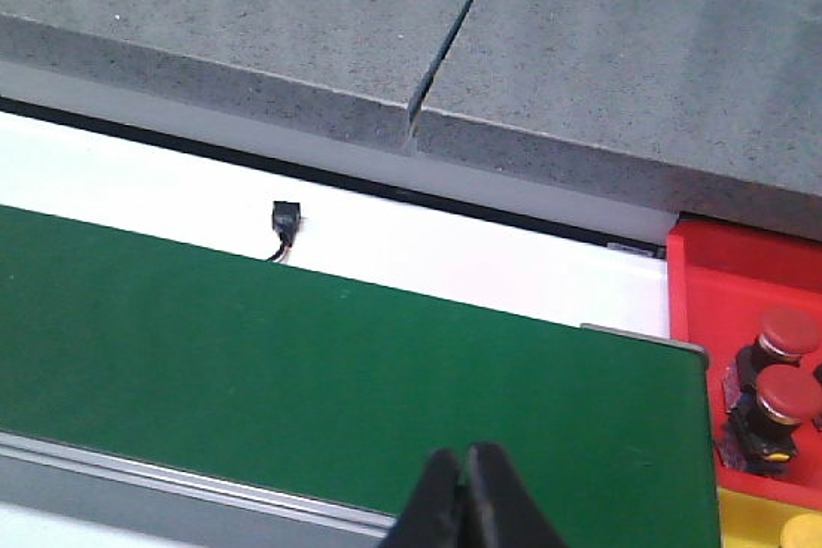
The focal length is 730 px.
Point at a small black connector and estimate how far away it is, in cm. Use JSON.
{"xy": [285, 218], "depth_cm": 56.6}
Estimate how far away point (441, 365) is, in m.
0.406
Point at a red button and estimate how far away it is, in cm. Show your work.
Position in the image: (788, 389)
Edge pixels: (771, 366), (809, 417)
Apparent size = sqrt((809 - 771)^2 + (417 - 366)^2) = 64 px
Actual size ≈ 3.5 cm
Depth = focal length * actual size / apparent size = 730 * 3.5 / 64 = 39.9 cm
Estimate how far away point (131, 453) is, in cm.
34.4
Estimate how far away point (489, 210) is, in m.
0.618
